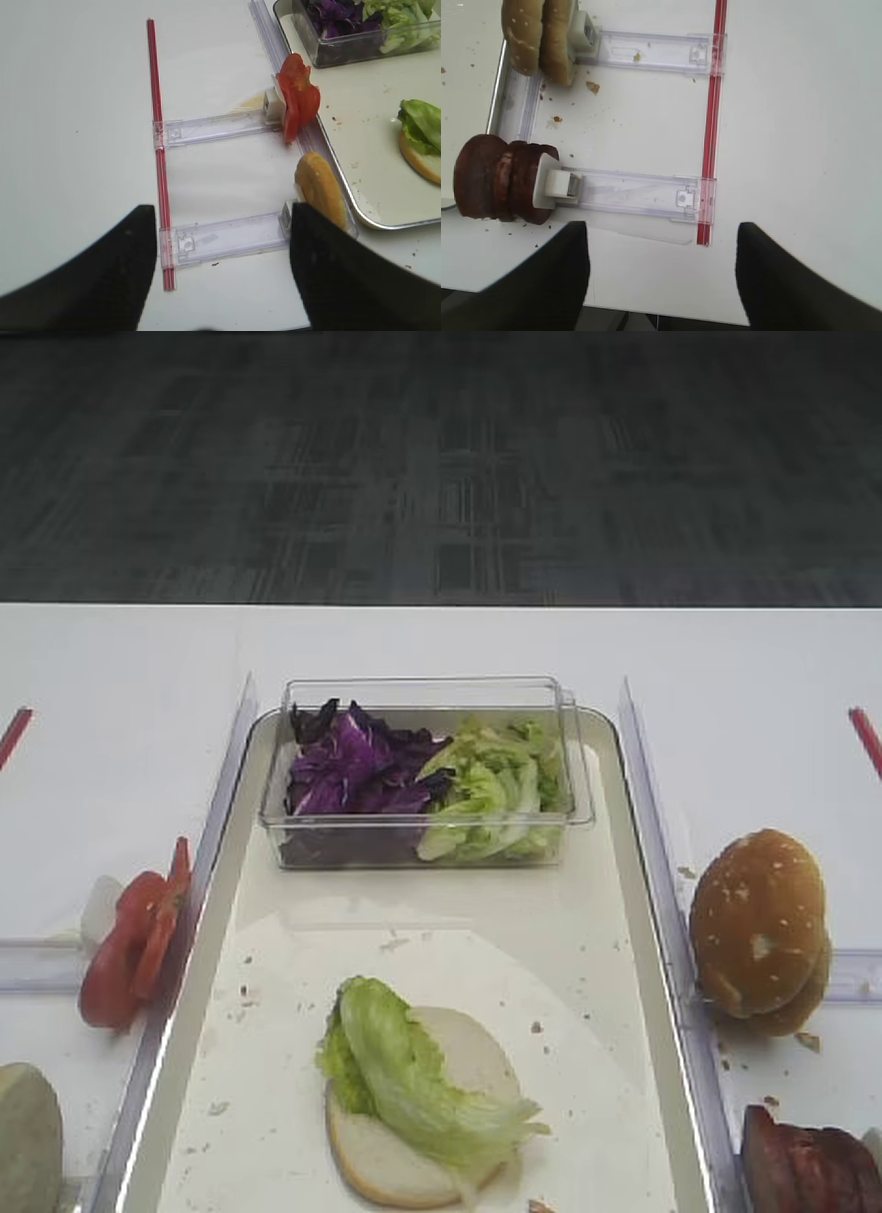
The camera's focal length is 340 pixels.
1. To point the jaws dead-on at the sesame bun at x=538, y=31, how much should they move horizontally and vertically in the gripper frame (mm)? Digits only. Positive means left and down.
[81, -68]
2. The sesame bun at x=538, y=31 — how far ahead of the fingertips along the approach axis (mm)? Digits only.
139
